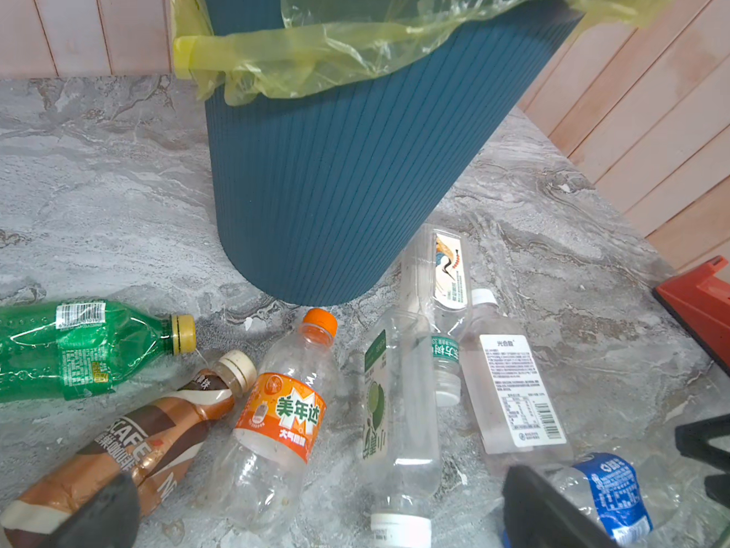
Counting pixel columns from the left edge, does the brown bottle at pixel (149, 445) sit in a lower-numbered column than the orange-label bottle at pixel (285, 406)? yes
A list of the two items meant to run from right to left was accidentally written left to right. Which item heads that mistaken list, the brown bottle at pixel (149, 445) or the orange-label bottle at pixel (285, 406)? the brown bottle
